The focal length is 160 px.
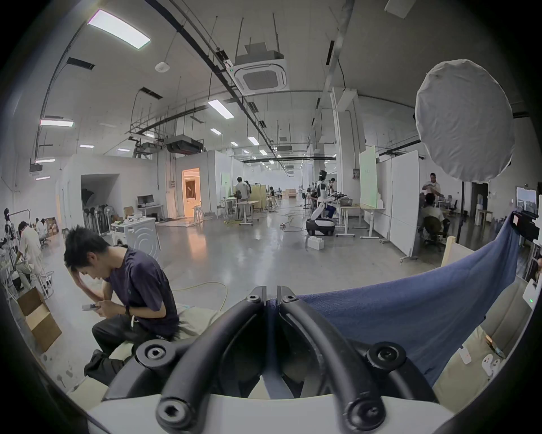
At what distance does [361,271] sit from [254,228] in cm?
337.1

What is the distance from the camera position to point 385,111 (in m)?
4.422

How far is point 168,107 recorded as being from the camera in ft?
13.586

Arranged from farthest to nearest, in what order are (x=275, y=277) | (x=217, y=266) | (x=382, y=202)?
(x=382, y=202)
(x=217, y=266)
(x=275, y=277)

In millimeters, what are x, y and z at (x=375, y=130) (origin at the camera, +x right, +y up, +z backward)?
(4007, 3340, -4744)

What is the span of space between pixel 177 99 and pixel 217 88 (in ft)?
5.516

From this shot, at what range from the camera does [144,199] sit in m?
5.406

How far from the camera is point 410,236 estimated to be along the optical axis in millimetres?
2036

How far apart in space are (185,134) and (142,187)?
2915 mm

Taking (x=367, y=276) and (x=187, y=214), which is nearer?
(x=367, y=276)

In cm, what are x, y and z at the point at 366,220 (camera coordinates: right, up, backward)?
(286.5, -8.6, -429.9)

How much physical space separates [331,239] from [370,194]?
147.2cm

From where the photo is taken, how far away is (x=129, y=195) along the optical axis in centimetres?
475.0

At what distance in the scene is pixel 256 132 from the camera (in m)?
6.532

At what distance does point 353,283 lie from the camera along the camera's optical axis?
1.750 m

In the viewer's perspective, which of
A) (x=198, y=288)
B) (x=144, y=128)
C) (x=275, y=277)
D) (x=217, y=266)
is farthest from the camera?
(x=144, y=128)

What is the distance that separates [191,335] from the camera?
61.5 cm

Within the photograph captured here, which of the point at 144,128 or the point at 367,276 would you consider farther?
the point at 144,128

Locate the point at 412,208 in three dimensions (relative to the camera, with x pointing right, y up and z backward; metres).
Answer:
(2.323, 0.148, -1.973)

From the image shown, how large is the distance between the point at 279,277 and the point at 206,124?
23.196 feet

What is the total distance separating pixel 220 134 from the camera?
655.7 centimetres

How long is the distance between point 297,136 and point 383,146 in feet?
12.174

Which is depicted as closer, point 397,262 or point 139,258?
point 139,258
